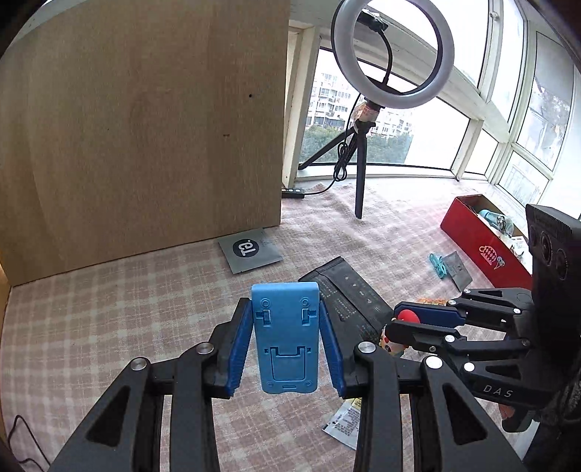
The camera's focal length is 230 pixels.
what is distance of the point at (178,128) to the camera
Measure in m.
0.237 meters
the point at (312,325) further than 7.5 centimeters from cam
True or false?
true
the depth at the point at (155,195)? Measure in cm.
26.3 centimeters
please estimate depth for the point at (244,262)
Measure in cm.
30.4 centimeters
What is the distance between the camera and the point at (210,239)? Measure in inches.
13.1 inches
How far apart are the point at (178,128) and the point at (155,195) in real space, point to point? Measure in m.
0.094 meters
